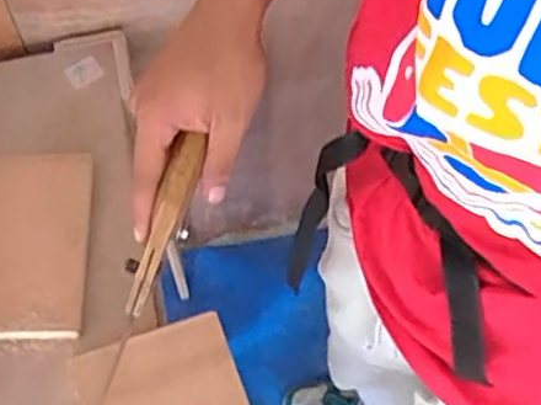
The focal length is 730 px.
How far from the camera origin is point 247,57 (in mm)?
471

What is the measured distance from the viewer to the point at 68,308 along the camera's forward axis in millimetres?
800

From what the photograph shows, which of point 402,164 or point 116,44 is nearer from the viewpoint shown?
point 402,164

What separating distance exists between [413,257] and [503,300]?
0.07 meters

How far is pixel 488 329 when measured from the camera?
51.8 cm

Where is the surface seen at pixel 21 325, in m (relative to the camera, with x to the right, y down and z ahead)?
(-0.275, 0.135, 0.788)

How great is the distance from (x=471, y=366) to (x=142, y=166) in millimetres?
272

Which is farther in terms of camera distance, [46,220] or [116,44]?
[116,44]

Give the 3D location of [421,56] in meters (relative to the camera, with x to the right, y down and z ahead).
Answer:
(0.072, -0.070, 0.360)

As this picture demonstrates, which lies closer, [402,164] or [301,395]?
[402,164]

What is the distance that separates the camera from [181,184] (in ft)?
1.55

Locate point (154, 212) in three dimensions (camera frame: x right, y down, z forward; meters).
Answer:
(-0.077, 0.007, 0.478)

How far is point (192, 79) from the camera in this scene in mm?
457

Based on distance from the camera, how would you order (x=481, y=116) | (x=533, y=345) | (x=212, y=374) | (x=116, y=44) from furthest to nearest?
(x=116, y=44)
(x=212, y=374)
(x=533, y=345)
(x=481, y=116)

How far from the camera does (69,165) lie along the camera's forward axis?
91.3 centimetres

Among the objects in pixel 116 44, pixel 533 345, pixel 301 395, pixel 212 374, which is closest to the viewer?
pixel 533 345

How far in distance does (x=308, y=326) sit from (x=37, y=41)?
809mm

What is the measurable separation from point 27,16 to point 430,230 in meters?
0.69

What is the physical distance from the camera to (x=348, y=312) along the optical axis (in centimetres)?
76.5

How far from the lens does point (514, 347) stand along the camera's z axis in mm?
517

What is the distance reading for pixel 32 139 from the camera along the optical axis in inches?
37.11

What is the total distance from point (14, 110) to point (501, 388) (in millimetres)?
717

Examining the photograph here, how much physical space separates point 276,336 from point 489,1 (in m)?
1.28
